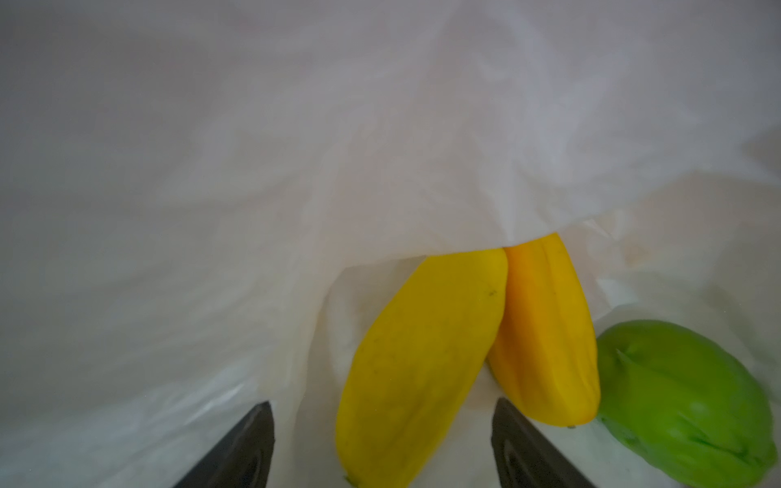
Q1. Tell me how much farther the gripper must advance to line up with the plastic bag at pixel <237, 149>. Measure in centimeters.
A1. It's 12.8 centimeters.

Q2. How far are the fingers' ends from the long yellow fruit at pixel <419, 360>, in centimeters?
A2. Around 3.4 centimeters, I'd say.

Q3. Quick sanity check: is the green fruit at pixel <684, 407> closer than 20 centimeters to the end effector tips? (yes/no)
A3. yes

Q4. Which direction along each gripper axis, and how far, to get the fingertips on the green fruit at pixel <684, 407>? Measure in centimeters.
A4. Move the gripper 13.8 centimeters right, 2.4 centimeters down and 1.9 centimeters forward.

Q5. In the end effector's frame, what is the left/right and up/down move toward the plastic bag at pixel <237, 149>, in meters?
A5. The alignment correction needed for the plastic bag at pixel <237, 149> in the gripper's own frame is 0.092 meters left and 0.067 meters up.

